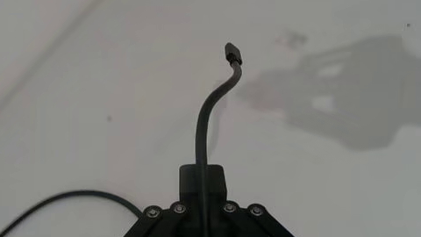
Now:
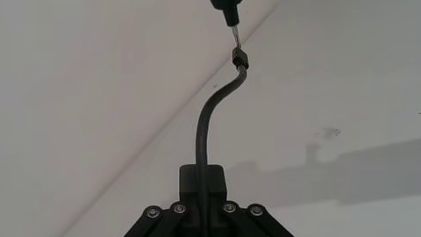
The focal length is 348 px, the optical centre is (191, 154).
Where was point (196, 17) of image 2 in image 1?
out of view
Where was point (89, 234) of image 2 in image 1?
[0, 146]
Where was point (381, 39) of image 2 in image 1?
out of view
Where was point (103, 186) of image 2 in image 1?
[18, 83]
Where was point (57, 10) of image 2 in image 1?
out of view
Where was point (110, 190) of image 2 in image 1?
[25, 88]
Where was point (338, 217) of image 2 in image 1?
[291, 157]
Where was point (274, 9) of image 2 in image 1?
out of view
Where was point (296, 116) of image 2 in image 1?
[255, 10]
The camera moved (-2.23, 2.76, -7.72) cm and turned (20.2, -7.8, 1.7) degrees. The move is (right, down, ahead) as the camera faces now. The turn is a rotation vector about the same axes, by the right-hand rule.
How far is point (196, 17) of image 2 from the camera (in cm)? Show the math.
In image 1: out of view, so can't triangulate
Depth by eye ≈ 66.8 cm
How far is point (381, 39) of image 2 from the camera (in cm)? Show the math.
In image 1: out of view, so can't triangulate
Depth by eye ≈ 47.0 cm
